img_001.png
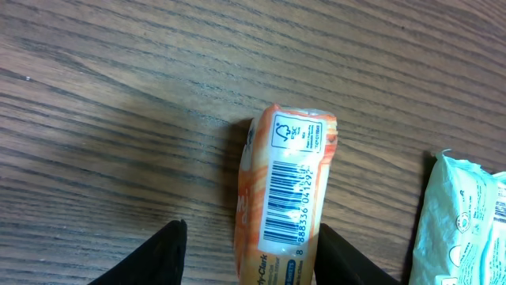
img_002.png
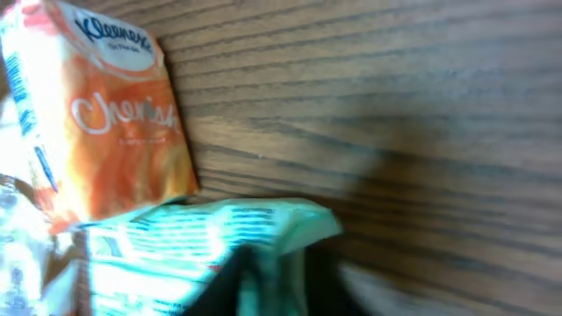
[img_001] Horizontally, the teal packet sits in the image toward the right.
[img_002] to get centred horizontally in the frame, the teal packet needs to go right.
